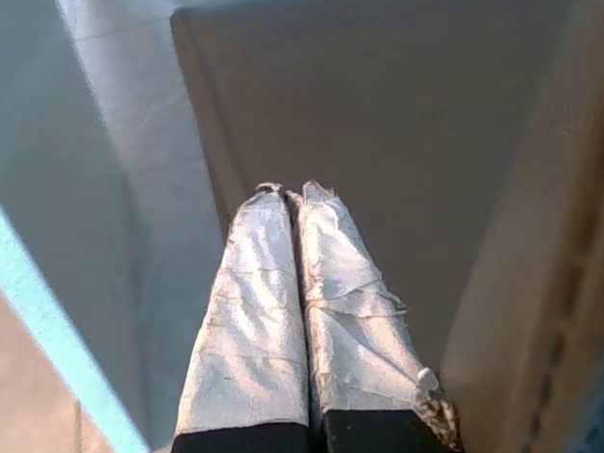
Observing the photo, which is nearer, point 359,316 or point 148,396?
point 359,316

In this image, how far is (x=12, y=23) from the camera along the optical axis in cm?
64.7

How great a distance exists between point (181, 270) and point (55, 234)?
0.429 metres

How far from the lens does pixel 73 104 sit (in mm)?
877

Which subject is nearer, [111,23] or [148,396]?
[148,396]

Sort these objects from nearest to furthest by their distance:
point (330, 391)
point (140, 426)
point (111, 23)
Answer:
point (330, 391), point (140, 426), point (111, 23)

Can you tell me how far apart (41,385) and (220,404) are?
93.1cm

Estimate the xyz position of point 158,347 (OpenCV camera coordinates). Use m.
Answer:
(-0.222, 0.186, 0.941)

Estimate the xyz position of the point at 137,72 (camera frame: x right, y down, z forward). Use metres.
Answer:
(-0.397, -0.372, 1.485)

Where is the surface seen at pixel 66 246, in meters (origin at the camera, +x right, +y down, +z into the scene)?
(-0.256, 0.022, 0.655)

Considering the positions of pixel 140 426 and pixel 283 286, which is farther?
pixel 140 426

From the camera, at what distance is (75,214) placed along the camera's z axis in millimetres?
730

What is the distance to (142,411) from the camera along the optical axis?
827mm

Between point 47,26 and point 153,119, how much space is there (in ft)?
1.729

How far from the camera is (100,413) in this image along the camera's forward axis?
0.719 metres

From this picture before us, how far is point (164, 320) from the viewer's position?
0.976 meters

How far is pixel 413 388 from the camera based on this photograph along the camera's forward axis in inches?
3.40

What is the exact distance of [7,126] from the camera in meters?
0.547

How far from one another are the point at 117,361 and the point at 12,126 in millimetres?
334

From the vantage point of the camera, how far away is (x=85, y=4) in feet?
5.738

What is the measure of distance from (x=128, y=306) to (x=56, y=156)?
0.306 m

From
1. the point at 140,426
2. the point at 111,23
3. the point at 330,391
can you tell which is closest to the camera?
the point at 330,391

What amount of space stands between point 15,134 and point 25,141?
2.4 cm
